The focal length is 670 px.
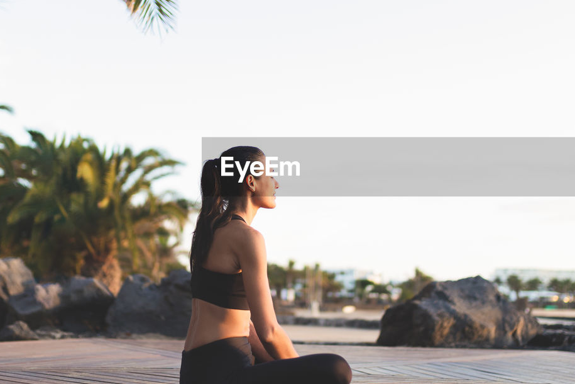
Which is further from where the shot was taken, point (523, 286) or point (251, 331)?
point (523, 286)

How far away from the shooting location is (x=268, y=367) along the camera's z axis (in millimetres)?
3019

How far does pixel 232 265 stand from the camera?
3.05 metres

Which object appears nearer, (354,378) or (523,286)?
(354,378)

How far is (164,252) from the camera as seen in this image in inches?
1220

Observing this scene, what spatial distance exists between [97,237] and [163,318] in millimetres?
7831

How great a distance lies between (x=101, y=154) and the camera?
18704 millimetres

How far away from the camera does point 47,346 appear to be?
26.4ft

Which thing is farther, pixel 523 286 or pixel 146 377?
pixel 523 286

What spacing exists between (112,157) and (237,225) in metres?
16.3

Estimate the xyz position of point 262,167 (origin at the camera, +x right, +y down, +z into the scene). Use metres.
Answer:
(-0.11, -0.12, 3.16)

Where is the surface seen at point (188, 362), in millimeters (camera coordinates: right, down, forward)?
(-461, 797, 3208)

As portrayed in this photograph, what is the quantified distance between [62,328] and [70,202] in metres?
7.11

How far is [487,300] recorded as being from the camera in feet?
33.9

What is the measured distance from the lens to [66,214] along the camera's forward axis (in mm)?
17765

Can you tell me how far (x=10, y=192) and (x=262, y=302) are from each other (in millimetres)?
18145

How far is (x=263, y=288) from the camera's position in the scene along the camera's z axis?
296cm

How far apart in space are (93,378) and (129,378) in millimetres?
247

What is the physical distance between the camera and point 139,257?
19.3 m

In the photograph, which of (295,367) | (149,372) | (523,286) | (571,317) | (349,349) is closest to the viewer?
(295,367)

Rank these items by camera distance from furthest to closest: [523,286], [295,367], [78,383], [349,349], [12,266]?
[523,286]
[12,266]
[349,349]
[78,383]
[295,367]

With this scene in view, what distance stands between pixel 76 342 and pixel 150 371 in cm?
366

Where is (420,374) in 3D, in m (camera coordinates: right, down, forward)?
(1.08, 1.49, 5.48)
